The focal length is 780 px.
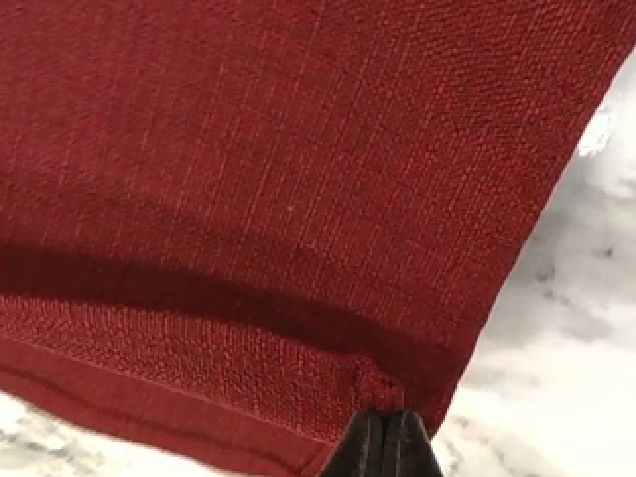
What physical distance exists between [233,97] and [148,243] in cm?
4.2

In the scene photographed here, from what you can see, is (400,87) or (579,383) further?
(579,383)

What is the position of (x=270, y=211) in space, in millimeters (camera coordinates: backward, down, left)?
(-175, -6, 10)

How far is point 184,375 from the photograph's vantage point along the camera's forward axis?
19.3 centimetres

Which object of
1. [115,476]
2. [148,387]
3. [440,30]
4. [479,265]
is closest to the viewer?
[440,30]

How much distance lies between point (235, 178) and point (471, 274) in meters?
0.056

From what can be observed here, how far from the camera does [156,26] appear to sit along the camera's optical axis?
0.163m

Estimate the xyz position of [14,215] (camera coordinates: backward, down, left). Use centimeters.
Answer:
(-19.1, -0.5, 6.9)

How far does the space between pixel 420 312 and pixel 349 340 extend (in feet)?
0.060

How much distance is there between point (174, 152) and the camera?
6.86 inches

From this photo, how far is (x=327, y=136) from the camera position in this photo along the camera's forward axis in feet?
0.541

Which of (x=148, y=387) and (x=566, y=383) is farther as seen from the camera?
(x=148, y=387)

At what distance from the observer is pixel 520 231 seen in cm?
16.7

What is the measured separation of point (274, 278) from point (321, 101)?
0.043 m

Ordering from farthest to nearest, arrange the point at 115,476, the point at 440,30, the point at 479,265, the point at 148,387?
1. the point at 115,476
2. the point at 148,387
3. the point at 479,265
4. the point at 440,30

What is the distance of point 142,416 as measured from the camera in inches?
8.67

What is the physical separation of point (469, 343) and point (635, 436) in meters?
0.053

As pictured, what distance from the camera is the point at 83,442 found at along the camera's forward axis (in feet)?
0.755

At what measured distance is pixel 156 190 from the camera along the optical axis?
0.179 m

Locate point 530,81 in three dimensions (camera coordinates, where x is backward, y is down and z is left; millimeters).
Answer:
(-152, -31, -42)

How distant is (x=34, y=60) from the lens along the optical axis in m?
0.173

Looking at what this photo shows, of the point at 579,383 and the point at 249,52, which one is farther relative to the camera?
the point at 579,383

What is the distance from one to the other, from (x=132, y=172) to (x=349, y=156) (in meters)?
0.049
